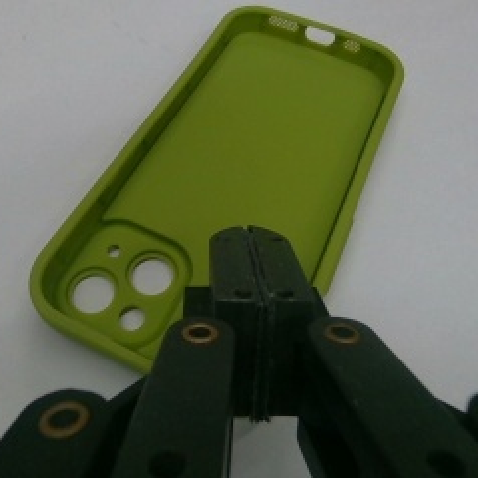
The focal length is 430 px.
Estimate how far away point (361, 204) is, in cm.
14.8
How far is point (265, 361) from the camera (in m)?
0.071
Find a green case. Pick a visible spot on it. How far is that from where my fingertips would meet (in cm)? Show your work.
Where the fingertips would meet: pixel (238, 267), depth ≈ 11.4 cm
Green case: pixel (249, 152), depth ≈ 15.5 cm
Ahead = object depth - fingertip depth = 15.5 - 11.4 = 4.1 cm
Right of the fingertips ≈ 0.8 cm
Down from the fingertips ≈ -3.8 cm
Distance = sqrt(ahead^2 + right^2 + down^2) = sqrt(4.1^2 + 0.8^2 + (-3.8)^2) = 5.6 cm
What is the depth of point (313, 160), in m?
0.155
